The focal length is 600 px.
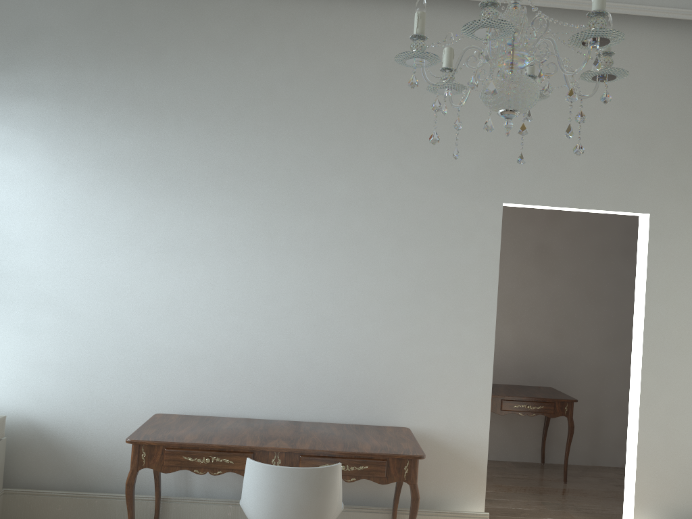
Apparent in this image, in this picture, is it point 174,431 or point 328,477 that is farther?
point 174,431

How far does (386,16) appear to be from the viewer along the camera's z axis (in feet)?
11.7

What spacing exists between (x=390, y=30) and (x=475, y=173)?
99cm

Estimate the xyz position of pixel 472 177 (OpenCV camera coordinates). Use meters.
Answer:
(0.76, -0.49, 3.58)

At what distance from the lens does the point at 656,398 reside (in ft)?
11.8

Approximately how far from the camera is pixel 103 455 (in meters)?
3.44

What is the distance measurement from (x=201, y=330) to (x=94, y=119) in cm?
137

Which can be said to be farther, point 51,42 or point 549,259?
point 549,259

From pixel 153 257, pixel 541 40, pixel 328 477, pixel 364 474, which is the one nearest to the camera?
pixel 541 40

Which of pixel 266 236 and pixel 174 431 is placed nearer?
pixel 174 431

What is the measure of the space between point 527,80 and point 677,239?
102 inches

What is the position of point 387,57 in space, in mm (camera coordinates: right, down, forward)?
(248, -1207, 3573)

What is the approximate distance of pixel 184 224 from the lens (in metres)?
3.49

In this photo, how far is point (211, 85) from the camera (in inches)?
139

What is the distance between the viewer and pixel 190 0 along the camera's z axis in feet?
11.6

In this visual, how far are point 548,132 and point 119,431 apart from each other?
3.08 m

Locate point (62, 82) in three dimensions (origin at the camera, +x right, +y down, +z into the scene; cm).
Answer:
(-165, -103, 348)

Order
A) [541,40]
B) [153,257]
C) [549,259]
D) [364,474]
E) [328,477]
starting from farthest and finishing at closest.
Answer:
[549,259] → [153,257] → [364,474] → [328,477] → [541,40]

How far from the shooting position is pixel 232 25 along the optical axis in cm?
353

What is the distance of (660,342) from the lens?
3.61m

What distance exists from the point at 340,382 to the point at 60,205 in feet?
6.30

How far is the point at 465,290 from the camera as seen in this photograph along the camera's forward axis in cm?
356

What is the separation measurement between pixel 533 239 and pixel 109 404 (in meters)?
3.64
